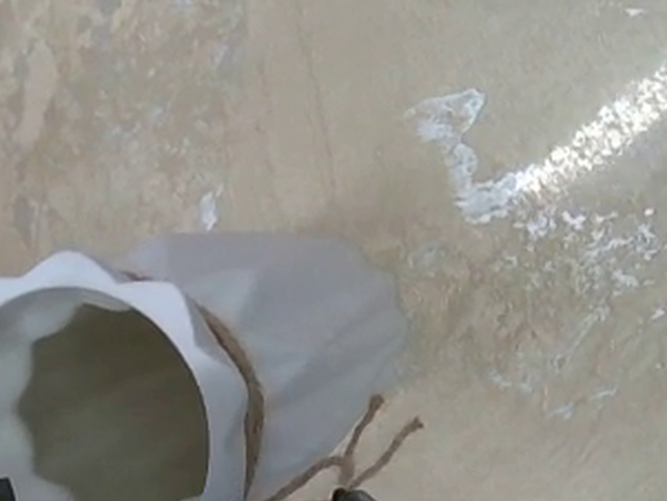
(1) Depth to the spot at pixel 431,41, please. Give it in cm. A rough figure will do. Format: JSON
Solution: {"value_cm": 38}
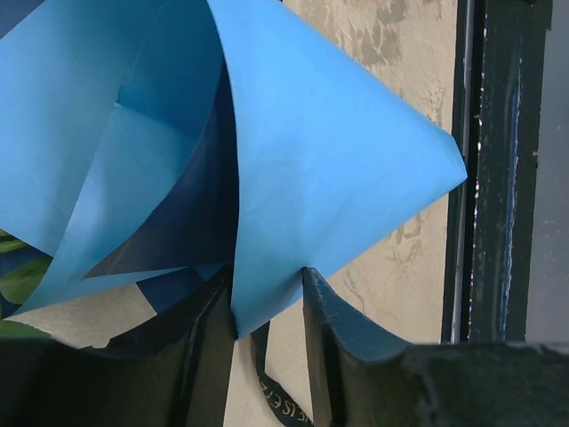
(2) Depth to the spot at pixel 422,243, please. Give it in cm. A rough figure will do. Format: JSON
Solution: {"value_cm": 32}
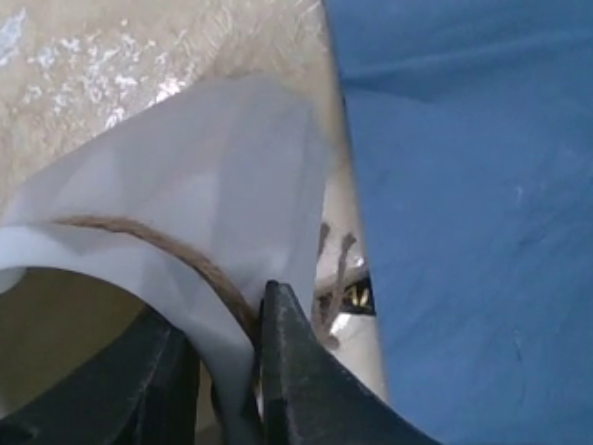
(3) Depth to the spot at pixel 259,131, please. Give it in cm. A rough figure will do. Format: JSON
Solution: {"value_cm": 20}
